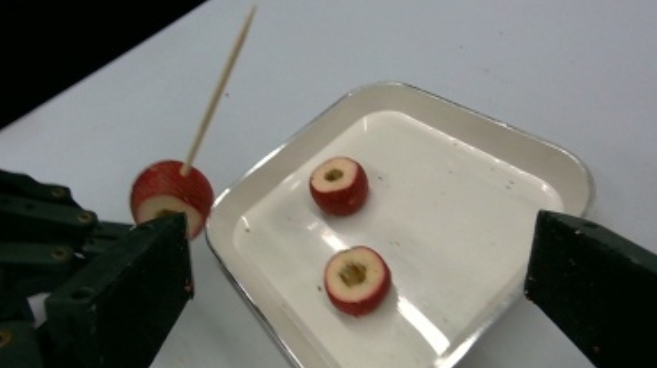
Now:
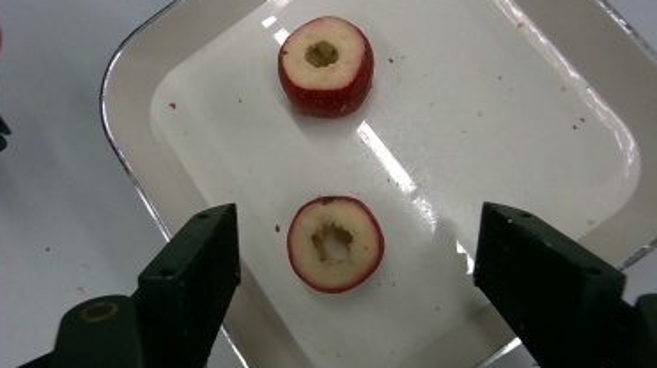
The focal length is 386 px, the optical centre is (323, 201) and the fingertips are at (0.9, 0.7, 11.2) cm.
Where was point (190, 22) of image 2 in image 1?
[257, 182]
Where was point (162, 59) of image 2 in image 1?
[241, 205]
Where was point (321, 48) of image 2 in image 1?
[333, 175]
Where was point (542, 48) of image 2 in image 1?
[473, 152]
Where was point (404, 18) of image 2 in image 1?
[384, 156]
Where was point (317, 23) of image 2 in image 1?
[329, 162]
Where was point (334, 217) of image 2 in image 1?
[352, 258]
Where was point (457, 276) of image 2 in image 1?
[455, 296]
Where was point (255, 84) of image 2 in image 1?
[298, 209]
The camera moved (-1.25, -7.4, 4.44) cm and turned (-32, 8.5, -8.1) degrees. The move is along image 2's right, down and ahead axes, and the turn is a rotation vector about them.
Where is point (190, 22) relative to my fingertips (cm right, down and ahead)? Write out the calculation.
Match in image 1: (257, 182)
Lens distortion: small
Without the rotation = (257, 182) rotated by (32, -8.5, 8.1) degrees = (194, -92)
Parallax in y = -92 - 22 = -114 px
Pixels from centre = -92 - 201 = -293 px
Depth = (focal length * move down - pixels from centre * move ahead) / parallax = (386 * (-7.4) - (-293) * 4.44) / (-114) = (-2856.4 - (-1300.92)) / (-114) = -1555.48 / (-114) = 13.6 cm
Right of the camera = (x - centre x) * depth / focal length = (190 - 323) * 13.6 / 386 = -4.7 cm
Down from the camera = (y - centre y) * depth / focal length = (22 - 201) * 13.6 / 386 = -6.3 cm
From the fingertips = (right, down, depth) - fingertips = (-4.7, -6.3, 13.6) - (0.9, 0.7, 11.2) = (-5.6, -7.0, 2.4) cm
Is that point where the fingertips would close? no
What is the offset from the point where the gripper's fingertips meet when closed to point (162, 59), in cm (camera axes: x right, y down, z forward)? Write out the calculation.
Match in image 1: (241, 205)
Lens distortion: small
Without the rotation = (241, 205) rotated by (32, -8.5, 8.1) degrees = (174, -61)
Parallax in y = -61 - 59 = -120 px
Pixels from centre = -61 - 201 = -262 px
Depth = (focal length * move down - pixels from centre * move ahead) / parallax = (386 * (-7.4) - (-262) * 4.44) / (-120) = (-2856.4 - (-1163.28)) / (-120) = -1693.12 / (-120) = 14.1 cm
Right of the camera = (x - centre x) * depth / focal length = (162 - 323) * 14.1 / 386 = -5.9 cm
Down from the camera = (y - centre y) * depth / focal length = (59 - 201) * 14.1 / 386 = -5.2 cm
From the fingertips = (right, down, depth) - fingertips = (-5.9, -5.2, 14.1) - (0.9, 0.7, 11.2) = (-6.8, -5.9, 2.9) cm
Is that point where the fingertips would close? no
